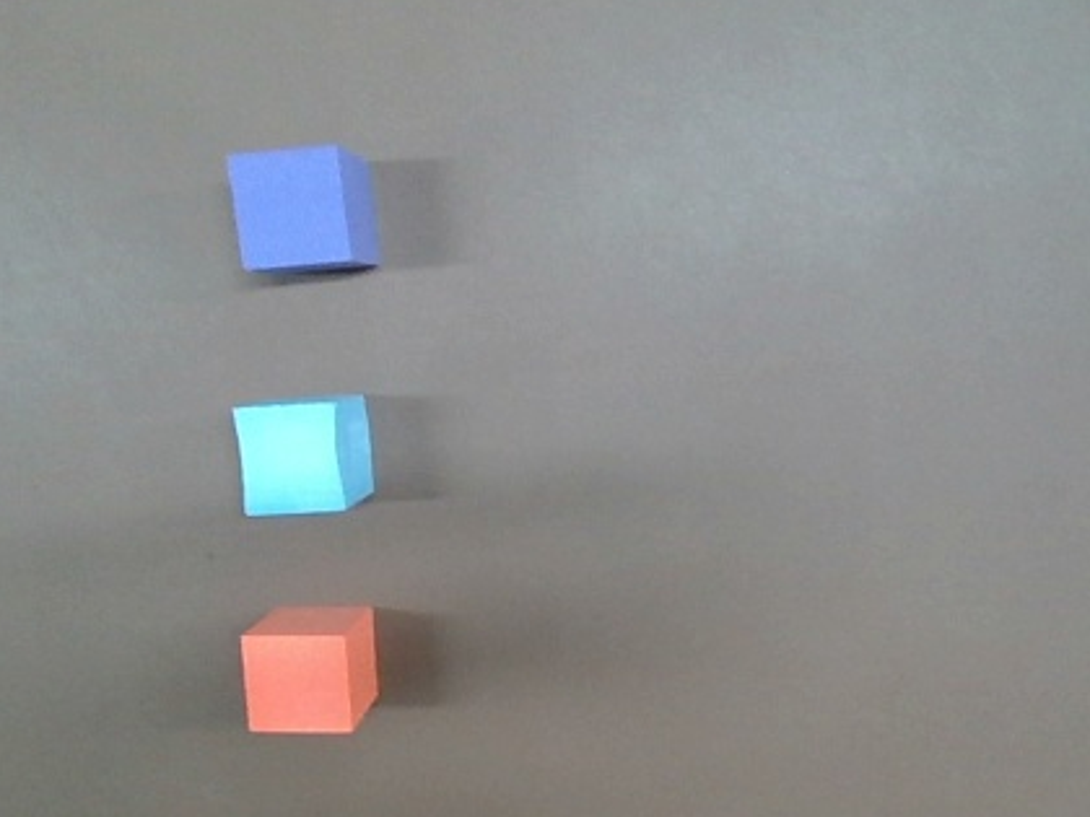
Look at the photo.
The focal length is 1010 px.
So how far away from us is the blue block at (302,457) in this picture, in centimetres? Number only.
55.1
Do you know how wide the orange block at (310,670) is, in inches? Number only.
3.2
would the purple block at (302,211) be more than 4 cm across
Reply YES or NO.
YES
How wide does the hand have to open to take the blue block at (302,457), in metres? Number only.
0.076
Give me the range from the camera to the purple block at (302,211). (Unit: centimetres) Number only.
52.7
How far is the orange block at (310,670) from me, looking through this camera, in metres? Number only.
0.583
